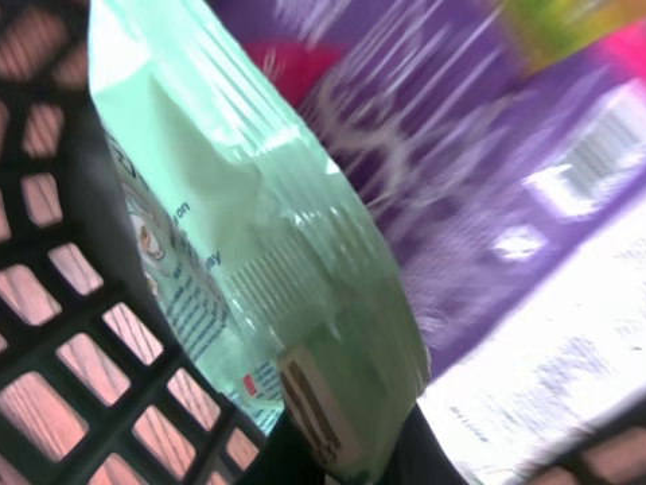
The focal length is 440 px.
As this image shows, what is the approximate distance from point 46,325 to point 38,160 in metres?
0.06

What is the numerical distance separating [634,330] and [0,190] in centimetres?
21.4

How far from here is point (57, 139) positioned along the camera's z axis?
16.2 cm

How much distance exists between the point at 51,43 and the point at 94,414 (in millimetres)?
114

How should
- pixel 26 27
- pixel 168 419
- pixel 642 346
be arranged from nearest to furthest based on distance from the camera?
pixel 26 27 → pixel 642 346 → pixel 168 419

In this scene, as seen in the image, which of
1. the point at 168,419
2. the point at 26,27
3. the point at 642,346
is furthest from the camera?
the point at 168,419

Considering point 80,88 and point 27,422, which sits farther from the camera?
point 80,88

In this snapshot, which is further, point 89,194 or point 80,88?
point 89,194

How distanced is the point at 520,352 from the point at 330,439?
0.11m

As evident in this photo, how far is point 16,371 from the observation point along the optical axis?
0.13 metres

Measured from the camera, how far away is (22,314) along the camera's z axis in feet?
0.46

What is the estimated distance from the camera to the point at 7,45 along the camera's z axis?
0.398ft

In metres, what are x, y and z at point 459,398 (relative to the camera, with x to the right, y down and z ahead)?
(0.052, 0.059, 0.164)

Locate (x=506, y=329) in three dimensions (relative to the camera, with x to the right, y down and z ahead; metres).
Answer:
(0.064, 0.030, 0.148)

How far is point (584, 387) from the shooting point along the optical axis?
0.489 feet

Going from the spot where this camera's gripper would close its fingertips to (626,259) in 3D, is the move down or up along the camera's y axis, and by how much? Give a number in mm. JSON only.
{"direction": "up", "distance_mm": 29}

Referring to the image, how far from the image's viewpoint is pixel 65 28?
0.423 feet

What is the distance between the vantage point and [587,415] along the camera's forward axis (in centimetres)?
15.2

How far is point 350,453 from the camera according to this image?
0.219ft

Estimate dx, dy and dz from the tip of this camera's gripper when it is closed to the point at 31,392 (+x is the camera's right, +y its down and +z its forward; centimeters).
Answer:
(-8.9, 1.0, 3.6)

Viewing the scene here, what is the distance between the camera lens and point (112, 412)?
147 mm

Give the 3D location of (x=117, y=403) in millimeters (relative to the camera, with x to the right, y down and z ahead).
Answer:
(-69, 55, 150)

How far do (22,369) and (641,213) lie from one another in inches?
7.58

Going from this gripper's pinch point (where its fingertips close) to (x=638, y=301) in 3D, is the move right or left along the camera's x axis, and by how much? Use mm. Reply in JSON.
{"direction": "right", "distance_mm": 100}

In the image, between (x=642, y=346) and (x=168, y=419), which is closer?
(x=642, y=346)

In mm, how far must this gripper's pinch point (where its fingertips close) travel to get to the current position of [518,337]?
84
